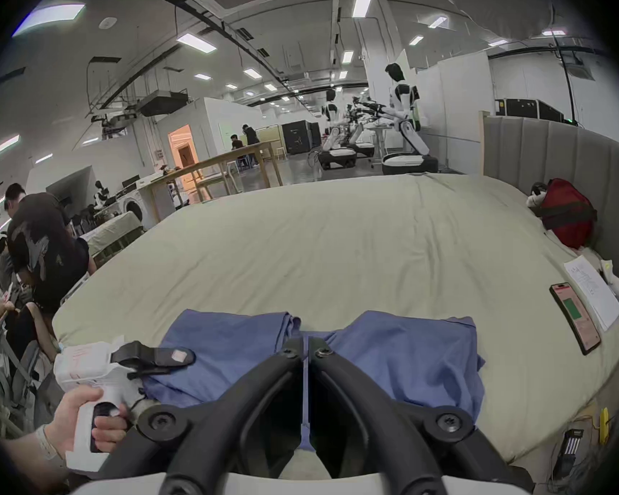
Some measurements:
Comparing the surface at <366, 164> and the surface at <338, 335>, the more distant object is the surface at <366, 164>.
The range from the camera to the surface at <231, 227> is seventy centimetres.
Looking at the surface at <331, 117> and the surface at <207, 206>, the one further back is the surface at <331, 117>.
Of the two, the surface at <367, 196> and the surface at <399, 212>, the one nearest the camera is the surface at <399, 212>.
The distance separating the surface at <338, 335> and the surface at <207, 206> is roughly one hundred fourteen centimetres.
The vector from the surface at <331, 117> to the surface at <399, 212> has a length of three hundred forty-three centimetres.
